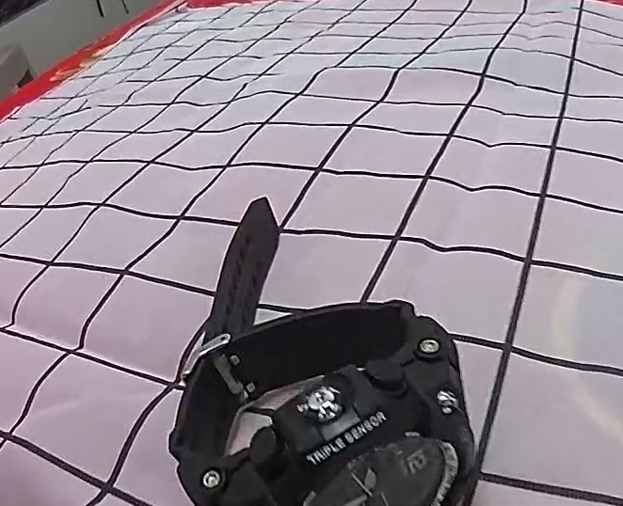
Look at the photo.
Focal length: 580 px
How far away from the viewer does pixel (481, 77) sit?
~12 inches.
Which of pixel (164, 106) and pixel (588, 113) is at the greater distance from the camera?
Pixel (164, 106).
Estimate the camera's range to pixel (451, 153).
~9 inches.
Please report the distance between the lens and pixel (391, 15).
~17 inches.
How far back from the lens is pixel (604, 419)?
~5 inches.
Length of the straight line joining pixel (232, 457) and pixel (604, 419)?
~4 inches.
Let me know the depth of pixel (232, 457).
~4 inches.
